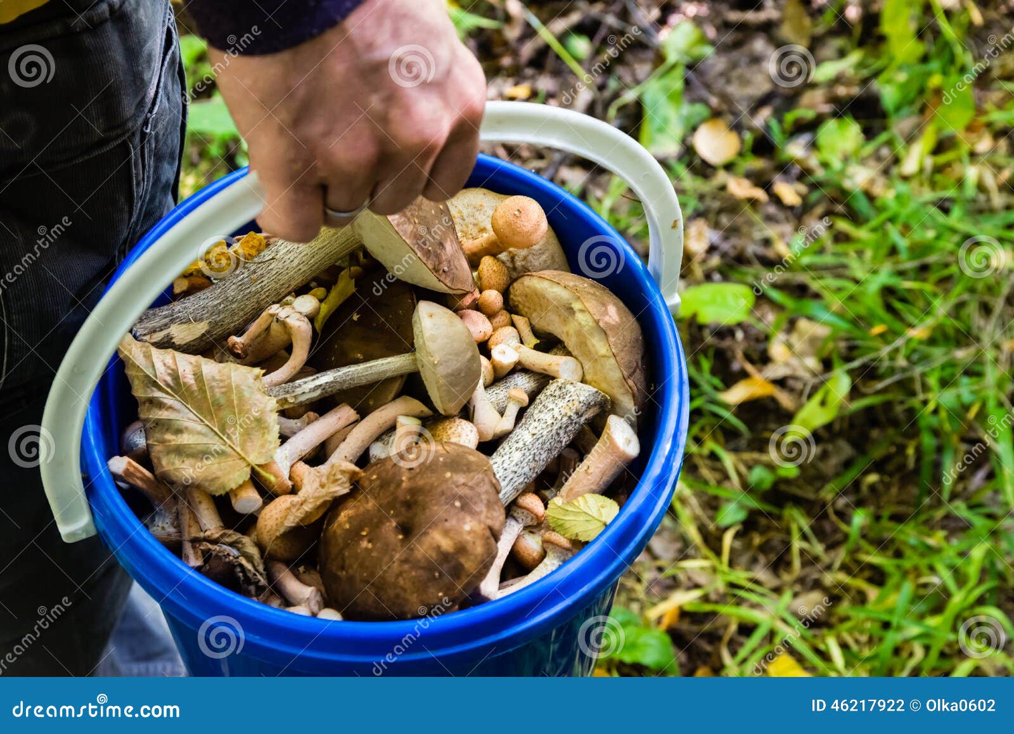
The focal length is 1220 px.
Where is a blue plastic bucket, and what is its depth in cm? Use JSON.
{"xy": [451, 637], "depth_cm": 51.9}
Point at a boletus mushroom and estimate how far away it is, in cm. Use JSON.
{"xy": [429, 360], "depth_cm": 57.0}
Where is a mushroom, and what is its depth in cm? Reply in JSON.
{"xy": [297, 265], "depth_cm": 62.3}
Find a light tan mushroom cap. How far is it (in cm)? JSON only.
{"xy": [589, 331], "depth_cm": 61.4}
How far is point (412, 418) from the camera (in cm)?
60.9
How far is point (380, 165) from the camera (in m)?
0.45
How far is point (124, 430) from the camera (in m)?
0.62
